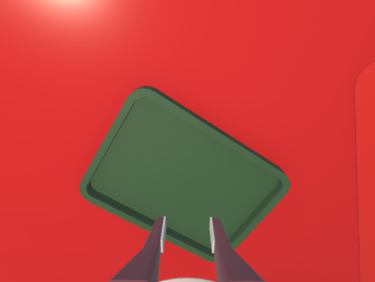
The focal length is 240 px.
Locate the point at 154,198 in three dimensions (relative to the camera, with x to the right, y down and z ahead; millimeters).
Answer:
(-25, 43, 181)

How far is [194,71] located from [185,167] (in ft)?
0.219

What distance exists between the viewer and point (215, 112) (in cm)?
16.0

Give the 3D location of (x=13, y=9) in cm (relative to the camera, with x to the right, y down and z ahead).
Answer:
(-10.1, -7.6, 13.8)

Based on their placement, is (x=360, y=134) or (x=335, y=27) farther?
(x=360, y=134)

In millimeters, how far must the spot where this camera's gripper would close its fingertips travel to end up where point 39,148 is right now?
117

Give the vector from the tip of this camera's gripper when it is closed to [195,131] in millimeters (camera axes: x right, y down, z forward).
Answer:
(5, -61, 1)

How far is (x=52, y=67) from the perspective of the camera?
150mm

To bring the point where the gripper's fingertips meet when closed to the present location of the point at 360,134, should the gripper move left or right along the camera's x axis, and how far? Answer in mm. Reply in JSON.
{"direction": "right", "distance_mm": 120}

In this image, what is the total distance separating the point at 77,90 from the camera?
0.155m

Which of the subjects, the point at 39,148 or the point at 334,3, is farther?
the point at 39,148

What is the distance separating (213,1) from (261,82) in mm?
55

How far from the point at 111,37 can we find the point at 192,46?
4.9 cm

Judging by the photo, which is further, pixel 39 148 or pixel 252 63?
pixel 39 148

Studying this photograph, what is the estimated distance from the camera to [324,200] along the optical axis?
186 millimetres

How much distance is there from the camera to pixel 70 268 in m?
0.212

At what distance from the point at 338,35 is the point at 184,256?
7.80 inches

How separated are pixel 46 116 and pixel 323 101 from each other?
18.5 cm

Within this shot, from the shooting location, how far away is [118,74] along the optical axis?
0.151 metres

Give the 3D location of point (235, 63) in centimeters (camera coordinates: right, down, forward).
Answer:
(3.0, -4.8, 14.9)

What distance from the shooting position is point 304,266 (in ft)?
0.693

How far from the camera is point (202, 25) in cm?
14.1

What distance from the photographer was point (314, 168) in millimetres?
176

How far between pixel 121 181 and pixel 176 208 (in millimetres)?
47
